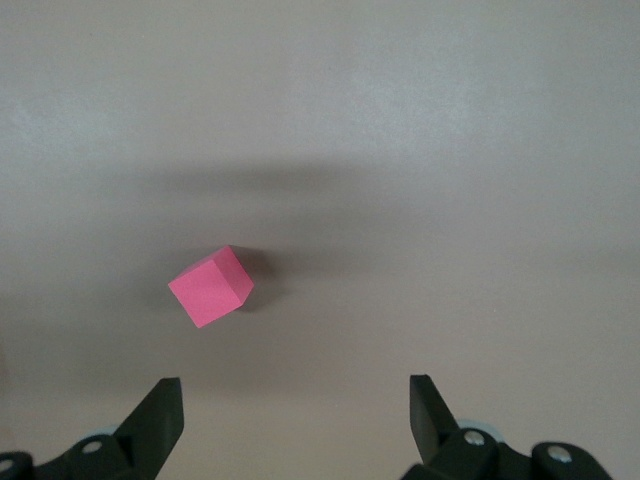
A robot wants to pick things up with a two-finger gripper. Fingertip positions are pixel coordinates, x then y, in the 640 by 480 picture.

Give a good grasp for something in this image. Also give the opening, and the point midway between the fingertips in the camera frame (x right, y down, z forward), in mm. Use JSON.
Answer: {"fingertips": [[193, 252], [231, 316]], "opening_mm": 87, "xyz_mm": [-126, 51, 445]}

